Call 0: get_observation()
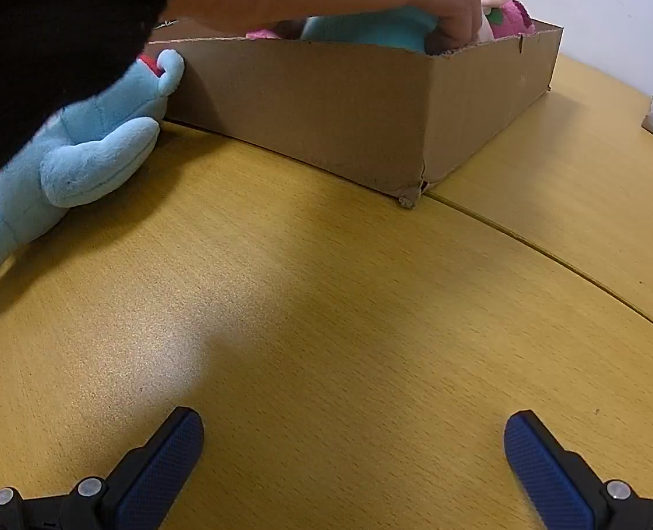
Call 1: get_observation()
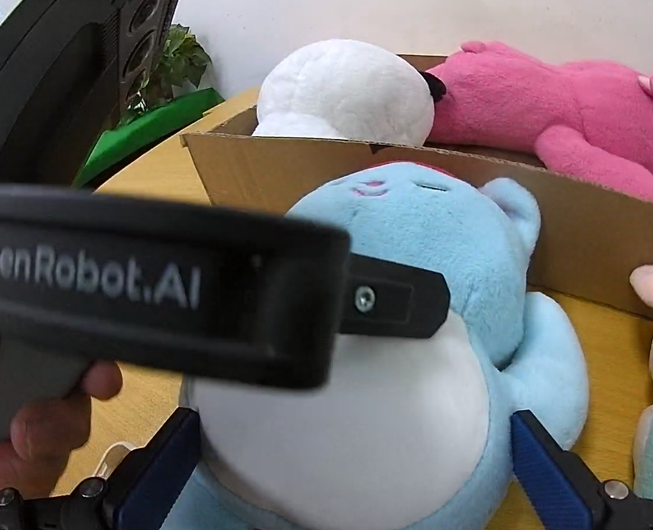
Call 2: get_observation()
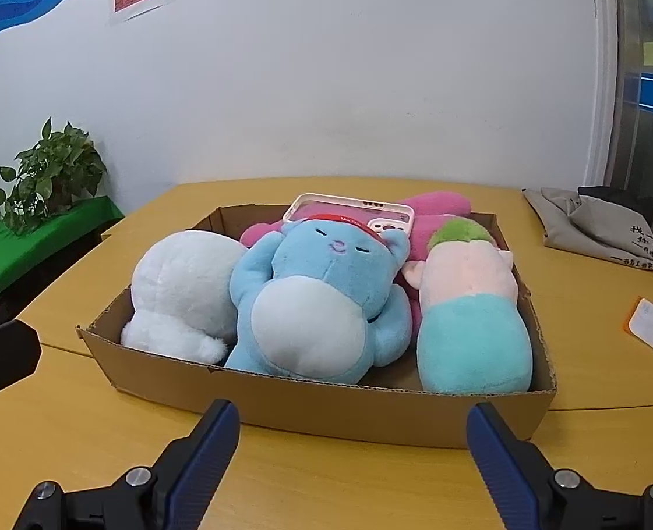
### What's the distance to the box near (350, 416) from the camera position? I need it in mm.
265 millimetres.

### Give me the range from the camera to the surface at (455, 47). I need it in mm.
782 millimetres.

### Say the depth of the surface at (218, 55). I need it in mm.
909 millimetres.

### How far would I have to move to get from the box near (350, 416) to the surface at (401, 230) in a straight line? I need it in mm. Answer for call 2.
199 millimetres.

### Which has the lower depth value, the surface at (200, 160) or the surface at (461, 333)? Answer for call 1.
The surface at (461, 333).

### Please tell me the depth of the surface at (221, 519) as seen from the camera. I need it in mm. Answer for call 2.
223 millimetres.

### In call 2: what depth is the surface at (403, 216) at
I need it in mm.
429 millimetres.

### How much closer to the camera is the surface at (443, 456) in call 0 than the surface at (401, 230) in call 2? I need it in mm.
269 millimetres.

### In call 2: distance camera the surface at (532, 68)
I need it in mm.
754 millimetres.

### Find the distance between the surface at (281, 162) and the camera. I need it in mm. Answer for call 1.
234 millimetres.

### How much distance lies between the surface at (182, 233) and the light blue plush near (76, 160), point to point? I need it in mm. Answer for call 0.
82 millimetres.

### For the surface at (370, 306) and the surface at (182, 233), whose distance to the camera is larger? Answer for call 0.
The surface at (182, 233).

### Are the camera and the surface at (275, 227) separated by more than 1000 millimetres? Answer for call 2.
No.

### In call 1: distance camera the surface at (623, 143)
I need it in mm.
223 millimetres.

